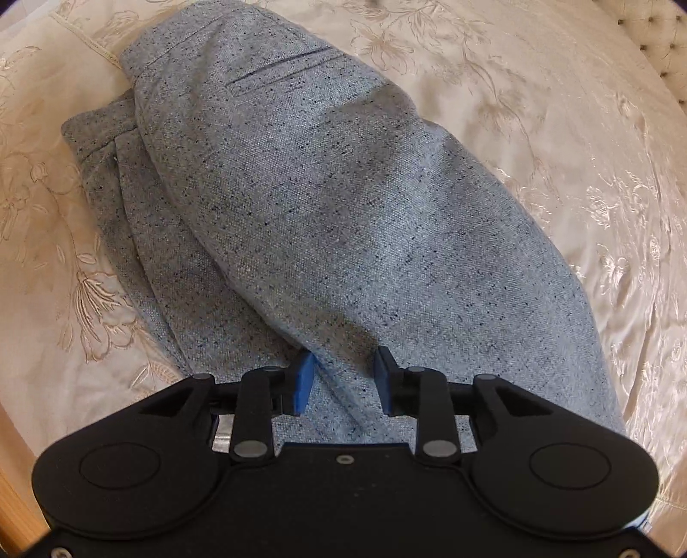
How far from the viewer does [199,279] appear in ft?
0.502

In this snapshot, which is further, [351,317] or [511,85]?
[511,85]

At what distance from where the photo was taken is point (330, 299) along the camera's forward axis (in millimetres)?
150

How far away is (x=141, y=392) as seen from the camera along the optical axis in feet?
0.476

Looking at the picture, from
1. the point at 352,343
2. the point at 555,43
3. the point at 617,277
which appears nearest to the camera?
the point at 352,343

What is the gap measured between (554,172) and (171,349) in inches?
14.62

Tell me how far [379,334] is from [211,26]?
23.4 centimetres

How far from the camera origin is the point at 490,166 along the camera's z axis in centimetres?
24.7

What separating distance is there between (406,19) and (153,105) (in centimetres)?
29.3

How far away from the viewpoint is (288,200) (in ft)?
0.507

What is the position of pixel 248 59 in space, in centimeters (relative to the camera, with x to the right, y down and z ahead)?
(-6.2, -13.8, 16.0)

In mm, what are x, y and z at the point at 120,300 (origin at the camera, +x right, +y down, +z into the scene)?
(-131, 12, 151)

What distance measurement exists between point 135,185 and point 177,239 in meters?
0.048

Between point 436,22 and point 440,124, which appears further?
point 436,22

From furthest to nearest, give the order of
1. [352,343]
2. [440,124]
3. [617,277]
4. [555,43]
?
[555,43]
[617,277]
[440,124]
[352,343]

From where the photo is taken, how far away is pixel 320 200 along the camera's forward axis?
0.157 metres

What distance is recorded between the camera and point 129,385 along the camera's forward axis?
0.144 m

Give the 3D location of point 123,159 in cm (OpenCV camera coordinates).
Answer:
(-13.8, -7.5, 15.3)

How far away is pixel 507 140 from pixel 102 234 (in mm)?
344

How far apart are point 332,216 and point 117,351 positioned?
144mm

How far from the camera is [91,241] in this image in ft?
0.495

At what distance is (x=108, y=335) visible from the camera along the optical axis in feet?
0.477

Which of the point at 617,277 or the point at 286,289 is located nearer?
the point at 286,289
